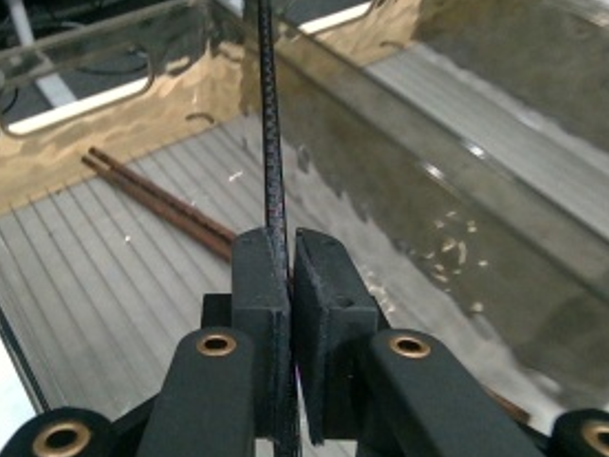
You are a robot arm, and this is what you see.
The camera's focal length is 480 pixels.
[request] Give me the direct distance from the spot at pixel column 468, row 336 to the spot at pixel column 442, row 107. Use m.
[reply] It's about 0.183 m.
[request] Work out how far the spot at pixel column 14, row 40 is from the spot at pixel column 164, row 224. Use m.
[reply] 1.545 m
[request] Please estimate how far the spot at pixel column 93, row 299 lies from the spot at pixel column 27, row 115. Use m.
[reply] Roughly 0.112 m in a straight line.
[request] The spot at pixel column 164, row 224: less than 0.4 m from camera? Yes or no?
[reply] yes
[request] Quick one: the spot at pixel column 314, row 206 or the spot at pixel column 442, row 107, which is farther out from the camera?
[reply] It's the spot at pixel column 442, row 107.
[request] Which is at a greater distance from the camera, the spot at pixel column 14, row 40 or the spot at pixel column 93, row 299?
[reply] The spot at pixel column 14, row 40 is the farther one.
